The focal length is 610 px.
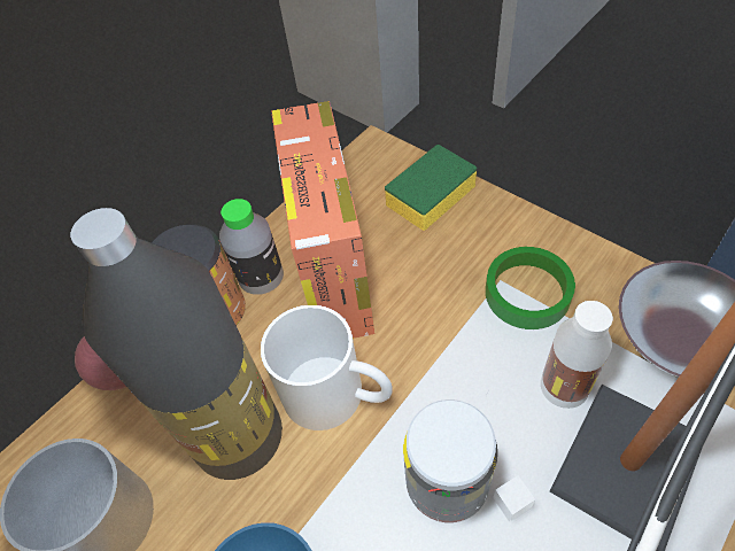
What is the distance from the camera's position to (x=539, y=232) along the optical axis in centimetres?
71.9

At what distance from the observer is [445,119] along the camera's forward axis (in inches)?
80.21

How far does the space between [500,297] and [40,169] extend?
6.160ft

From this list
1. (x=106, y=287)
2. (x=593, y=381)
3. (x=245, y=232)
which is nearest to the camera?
(x=106, y=287)

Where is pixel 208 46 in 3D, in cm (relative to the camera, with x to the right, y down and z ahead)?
(-60.6, -87.7, 238.1)

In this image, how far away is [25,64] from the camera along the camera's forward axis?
2393 millimetres

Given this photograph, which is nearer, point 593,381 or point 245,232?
point 593,381

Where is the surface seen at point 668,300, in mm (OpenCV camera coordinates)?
(323, 26, 644)

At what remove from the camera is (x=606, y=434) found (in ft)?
1.825

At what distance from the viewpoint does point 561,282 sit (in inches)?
26.32

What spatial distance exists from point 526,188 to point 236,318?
1.355 m

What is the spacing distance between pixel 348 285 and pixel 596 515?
29.8 centimetres

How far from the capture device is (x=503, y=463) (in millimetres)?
564

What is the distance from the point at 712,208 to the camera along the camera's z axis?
1.731 metres

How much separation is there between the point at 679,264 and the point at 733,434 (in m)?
0.178

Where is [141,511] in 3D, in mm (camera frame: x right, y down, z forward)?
(-195, 205, 543)

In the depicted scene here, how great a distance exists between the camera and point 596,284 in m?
0.671

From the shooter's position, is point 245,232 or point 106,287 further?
point 245,232

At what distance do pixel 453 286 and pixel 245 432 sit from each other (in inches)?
11.21

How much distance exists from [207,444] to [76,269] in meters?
1.463

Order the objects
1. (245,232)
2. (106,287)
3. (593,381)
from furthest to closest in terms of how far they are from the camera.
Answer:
(245,232)
(593,381)
(106,287)

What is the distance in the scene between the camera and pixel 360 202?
76.9 centimetres
